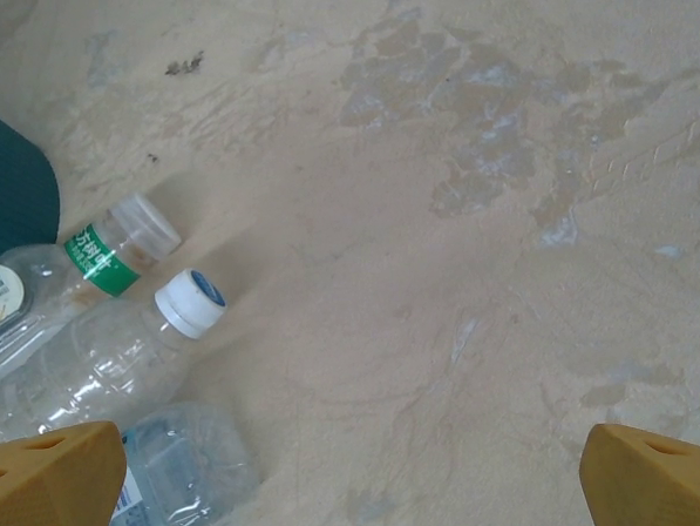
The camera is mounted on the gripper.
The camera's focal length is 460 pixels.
Q: Which way along the left-right axis of the frame is the white cap seen at (189, 302) from the hand?
A: Left
Q: After a forward step of 6 in, would the gripper's fingertips sit beyond the white cap seen at (189, 302)?
A: Yes
Q: Please determine whether the green label exceeds 5 in in straight-line distance from the gripper's fingertips.
A: Yes
